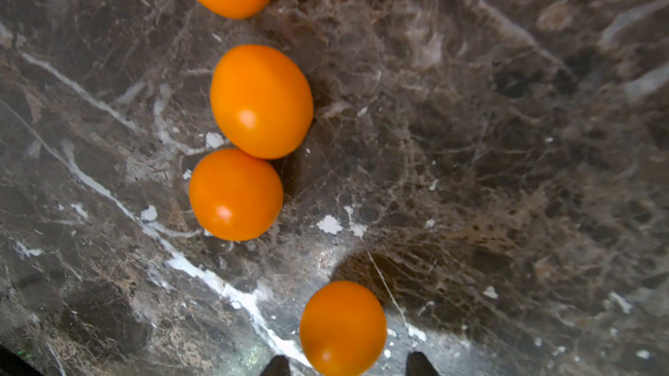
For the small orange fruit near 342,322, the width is 1.2 inches.
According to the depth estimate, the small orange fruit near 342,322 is 3.5 inches from the camera.
